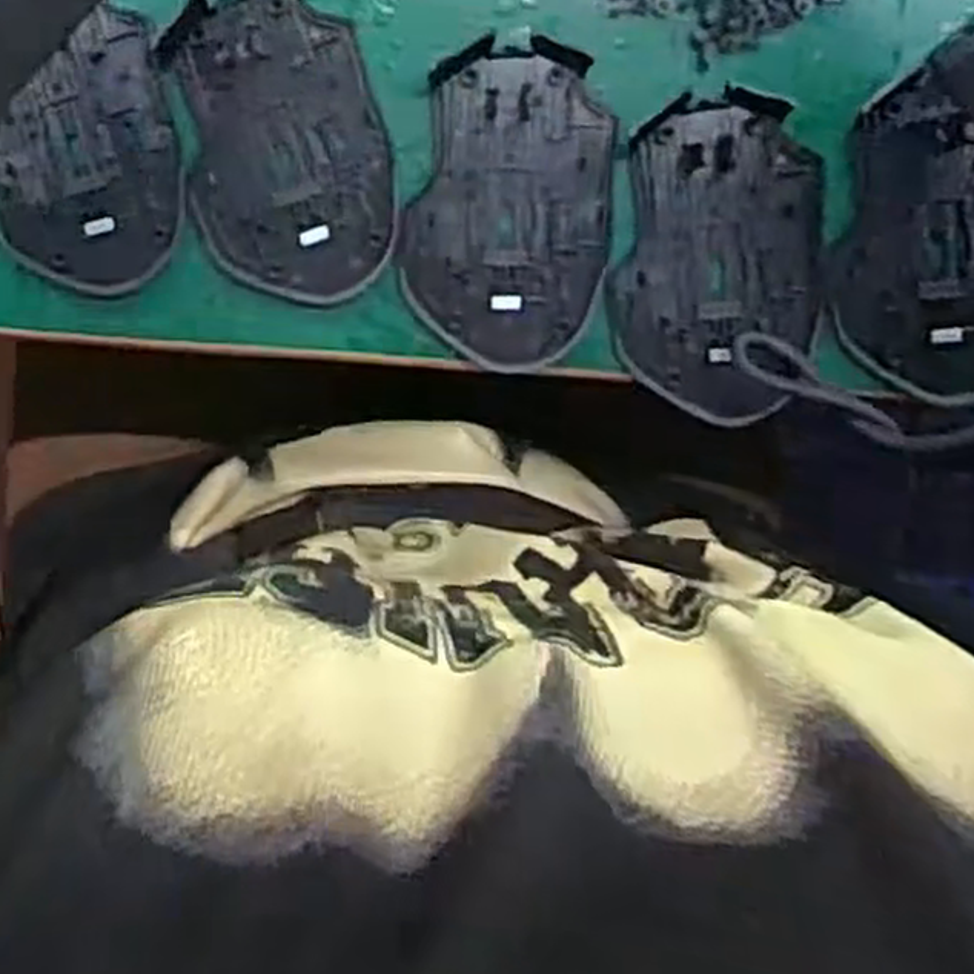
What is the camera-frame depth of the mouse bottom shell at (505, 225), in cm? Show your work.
Edge pixels: (544, 37), (480, 366)
Actual size across the line of sight ≈ 12.0 cm
Size in pixels = sqrt((544 - 480)^2 + (366 - 37)^2) = 335 px
Focal length ≈ 1180 px
Distance from the camera = focal length * actual size / size in pixels = 1180 * 12.0 / 335 = 42.3 cm
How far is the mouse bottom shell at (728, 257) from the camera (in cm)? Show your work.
Edge pixels: (730, 87), (717, 426)
Actual size across the line of sight ≈ 12.2 cm
Size in pixels = sqrt((730 - 717)^2 + (426 - 87)^2) = 339 px
Distance from the camera = focal length * actual size / size in pixels = 1180 * 12.2 / 339 = 42.5 cm
